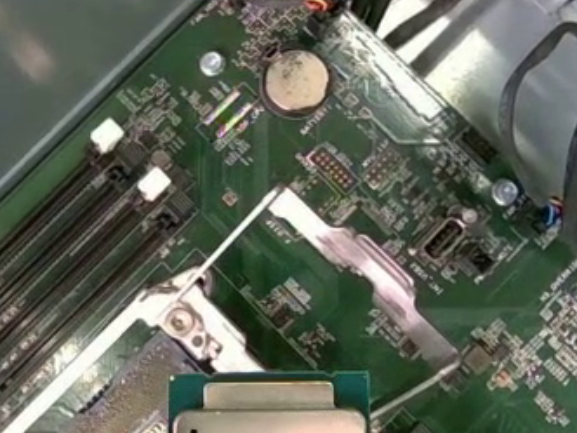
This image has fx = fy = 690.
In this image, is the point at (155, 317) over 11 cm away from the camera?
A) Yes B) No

A) Yes

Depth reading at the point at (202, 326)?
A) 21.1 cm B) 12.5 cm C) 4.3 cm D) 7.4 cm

A) 21.1 cm

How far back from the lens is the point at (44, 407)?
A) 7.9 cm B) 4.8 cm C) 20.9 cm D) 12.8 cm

C) 20.9 cm

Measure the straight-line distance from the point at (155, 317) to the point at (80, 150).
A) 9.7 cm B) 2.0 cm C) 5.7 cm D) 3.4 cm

C) 5.7 cm

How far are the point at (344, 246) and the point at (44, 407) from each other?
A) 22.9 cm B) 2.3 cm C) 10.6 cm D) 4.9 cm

C) 10.6 cm

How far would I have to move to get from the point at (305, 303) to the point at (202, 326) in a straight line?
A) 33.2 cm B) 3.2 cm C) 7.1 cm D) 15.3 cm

B) 3.2 cm

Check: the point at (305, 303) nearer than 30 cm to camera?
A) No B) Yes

B) Yes

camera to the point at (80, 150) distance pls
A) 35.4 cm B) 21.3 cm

B) 21.3 cm

